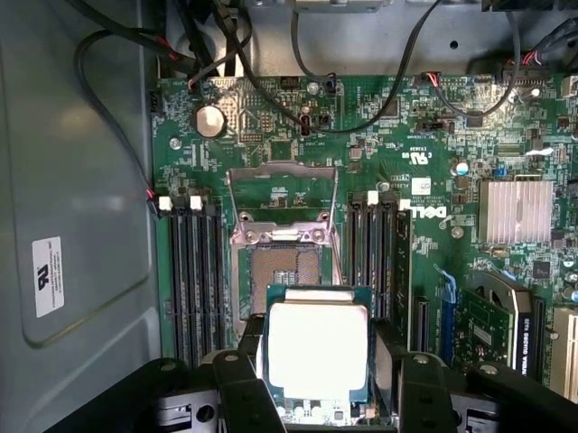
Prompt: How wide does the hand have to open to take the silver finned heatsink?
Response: I'd estimate 1.8 inches.

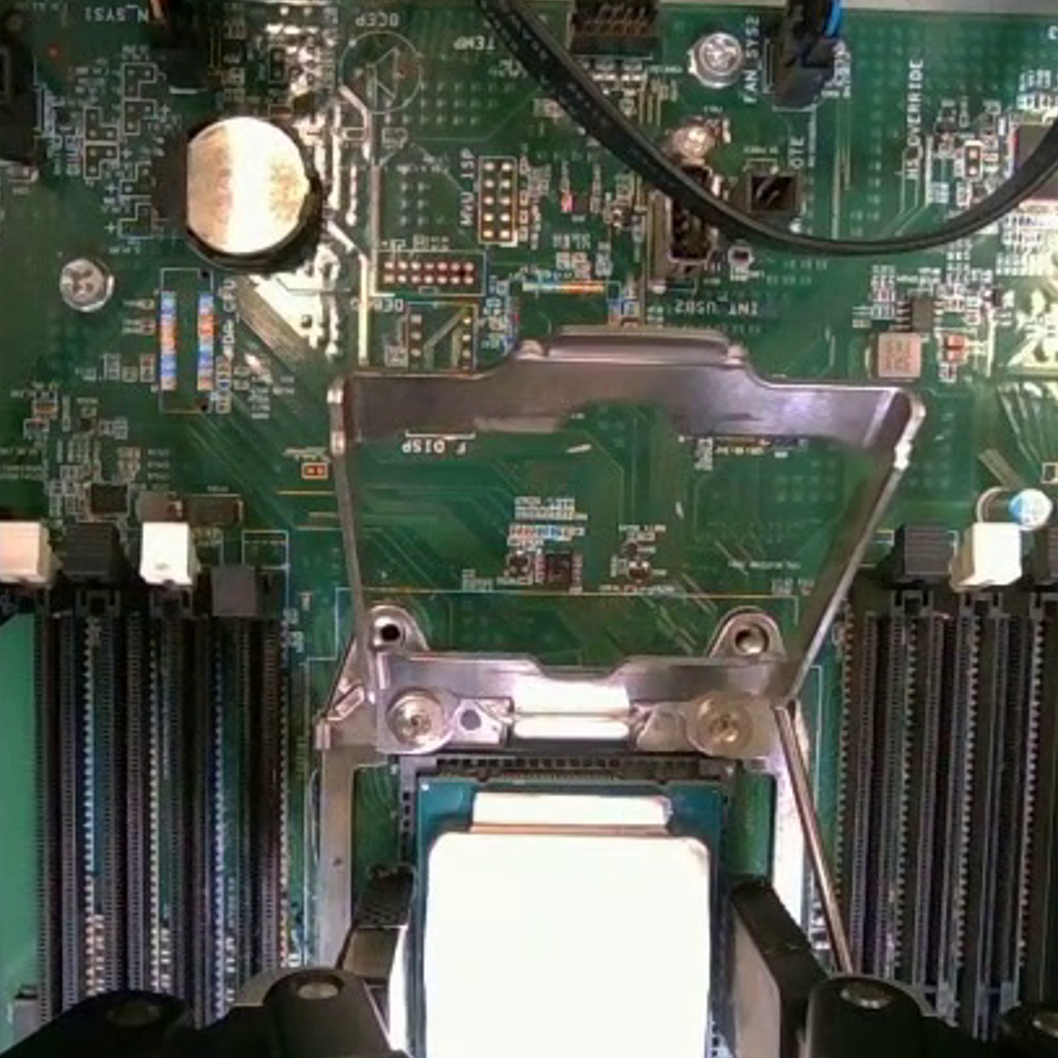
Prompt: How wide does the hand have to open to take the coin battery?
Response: I'd estimate 0.8 inches.

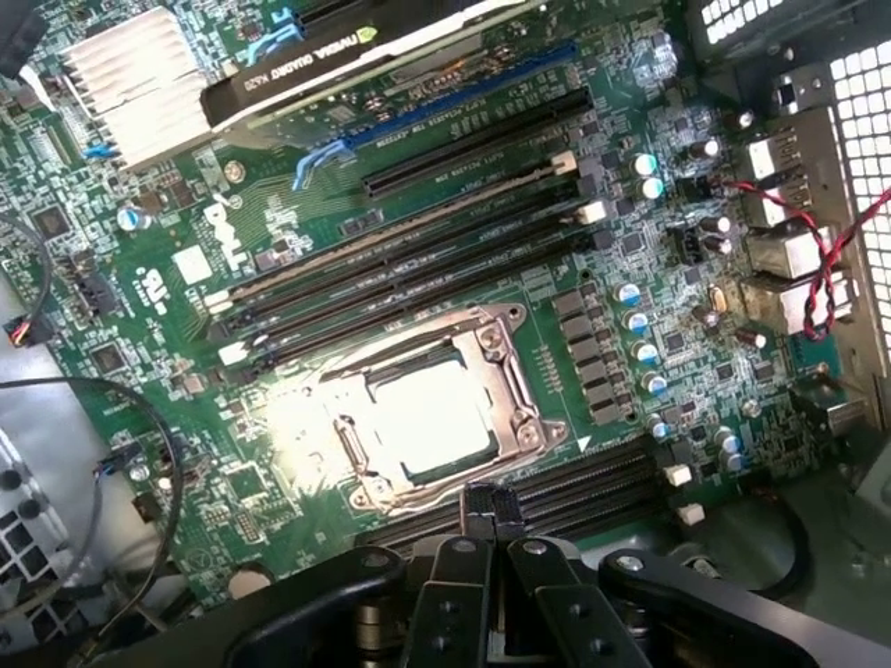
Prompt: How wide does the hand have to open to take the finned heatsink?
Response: I'd estimate 1.7 inches.

